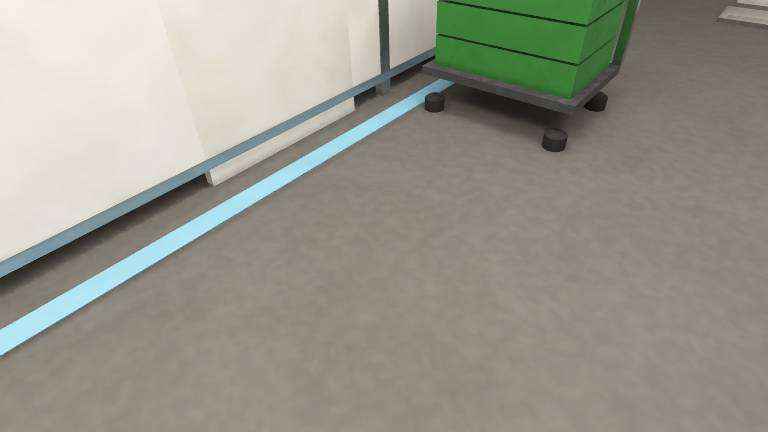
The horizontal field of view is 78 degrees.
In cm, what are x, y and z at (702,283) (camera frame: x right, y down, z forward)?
(97.1, 20.6, 144.2)

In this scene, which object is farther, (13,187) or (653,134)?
(653,134)

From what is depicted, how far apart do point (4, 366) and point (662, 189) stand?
2.231 metres

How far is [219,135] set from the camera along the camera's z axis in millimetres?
1859

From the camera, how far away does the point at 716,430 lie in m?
1.091

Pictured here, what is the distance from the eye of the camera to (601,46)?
6.682ft

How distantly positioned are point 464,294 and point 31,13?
4.679ft

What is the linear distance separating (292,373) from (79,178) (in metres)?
0.948

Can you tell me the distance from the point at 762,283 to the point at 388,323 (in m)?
1.142

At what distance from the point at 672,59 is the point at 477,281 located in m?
2.281

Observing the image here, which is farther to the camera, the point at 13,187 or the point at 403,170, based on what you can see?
the point at 403,170

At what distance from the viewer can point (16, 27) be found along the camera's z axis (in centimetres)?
124.6

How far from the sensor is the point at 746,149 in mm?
2027

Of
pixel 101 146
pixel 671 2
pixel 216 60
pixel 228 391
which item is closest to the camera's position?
pixel 228 391

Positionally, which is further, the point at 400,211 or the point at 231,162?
the point at 231,162

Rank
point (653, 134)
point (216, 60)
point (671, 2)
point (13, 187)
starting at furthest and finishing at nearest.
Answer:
point (671, 2), point (653, 134), point (216, 60), point (13, 187)

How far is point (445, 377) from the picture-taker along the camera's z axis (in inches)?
48.00

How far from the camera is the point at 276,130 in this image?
2.070m

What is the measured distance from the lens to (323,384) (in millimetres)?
1214

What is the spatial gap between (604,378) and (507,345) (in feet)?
0.812

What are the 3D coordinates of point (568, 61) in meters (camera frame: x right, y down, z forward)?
(0.735, -0.616, 1.885)

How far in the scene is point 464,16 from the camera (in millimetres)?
2080

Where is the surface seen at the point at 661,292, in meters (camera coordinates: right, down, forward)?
(0.832, 0.229, 1.419)
